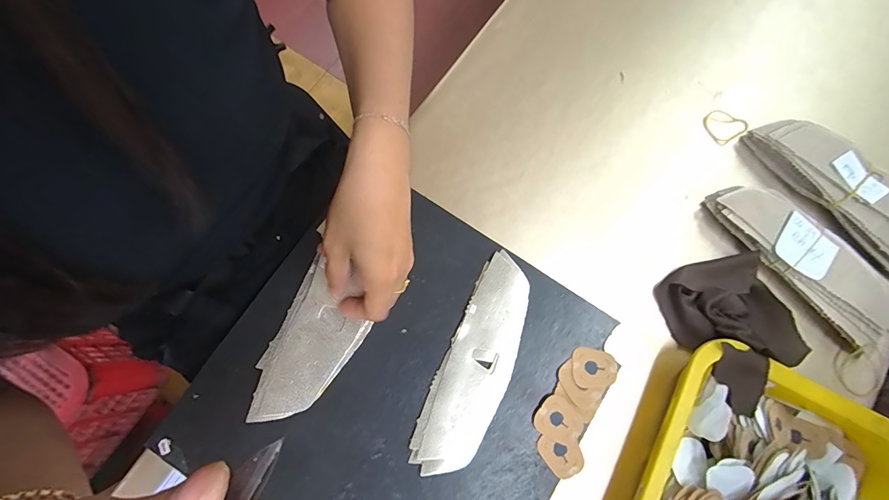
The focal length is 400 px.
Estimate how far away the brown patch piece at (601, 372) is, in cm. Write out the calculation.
Edges: (571, 366), (618, 366)
True span ≈ 4.1 cm
Span in the image = 618 - 571 = 47 px
Depth = focal length · true span / span in the image = 400 · 4.1 / 47 = 34.9 cm
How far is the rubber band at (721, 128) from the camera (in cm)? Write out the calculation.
Edges: (712, 139), (745, 120)
True span ≈ 4.2 cm
Span in the image = √((745 - 712)² + (139 - 120)²) = 38 px
Depth = focal length · true span / span in the image = 400 · 4.2 / 38 = 44.2 cm
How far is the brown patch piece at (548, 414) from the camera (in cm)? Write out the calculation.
Edges: (537, 409), (583, 430)
True span ≈ 4.3 cm
Span in the image = √((583 - 537)² + (430 - 409)²) = 51 px
Depth = focal length · true span / span in the image = 400 · 4.3 / 51 = 33.7 cm
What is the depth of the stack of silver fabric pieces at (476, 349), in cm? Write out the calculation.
Edges: (516, 262), (420, 476)
True span ≈ 20.4 cm
Span in the image = √((516 - 420)² + (476 - 262)²) = 235 px
Depth = focal length · true span / span in the image = 400 · 20.4 / 235 = 34.7 cm
